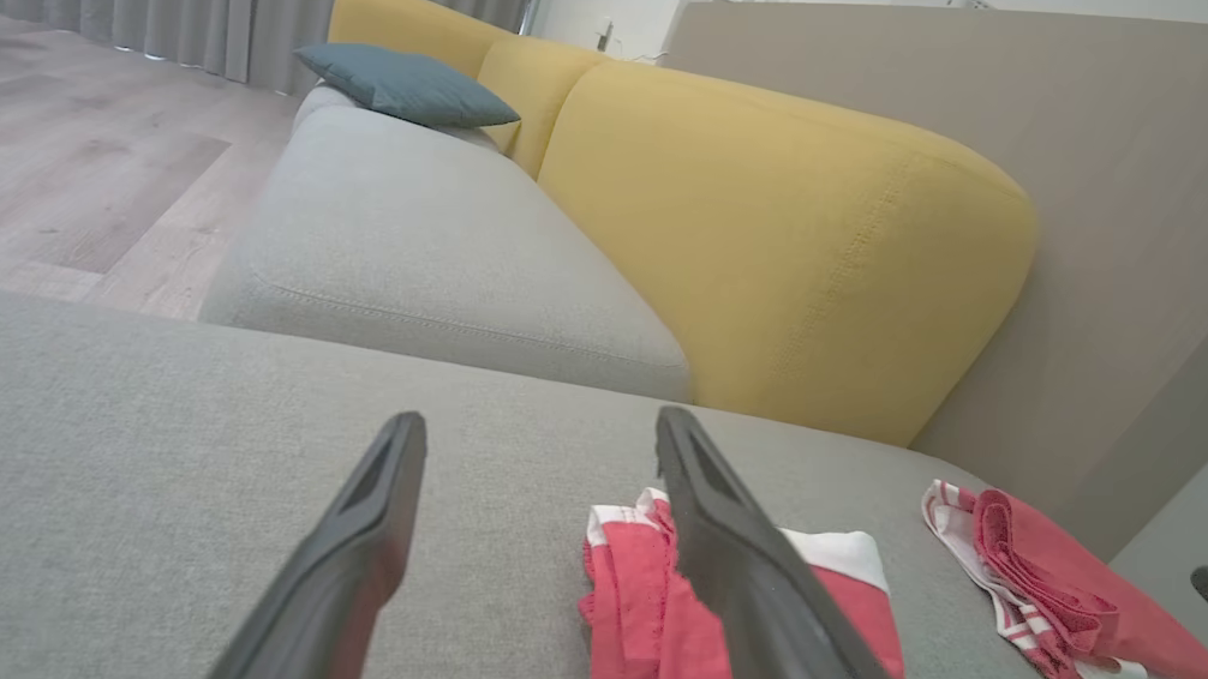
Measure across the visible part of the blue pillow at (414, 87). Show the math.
True size ≈ 65.4 cm
Endpoints: (297, 52), (519, 119)
Size in the image = √((519 - 297)² + (119 - 52)²) = 232 px
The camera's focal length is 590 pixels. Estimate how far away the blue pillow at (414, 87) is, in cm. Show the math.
Depth = focal length · true size / size in the image = 590 · 65.4 / 232 = 166.3 cm
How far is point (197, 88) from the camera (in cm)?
268.1
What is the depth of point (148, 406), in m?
0.297
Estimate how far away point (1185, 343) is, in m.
0.580
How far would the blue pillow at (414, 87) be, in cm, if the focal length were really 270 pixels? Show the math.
Depth = focal length · true size / size in the image = 270 · 65.4 / 232 = 76.1 cm
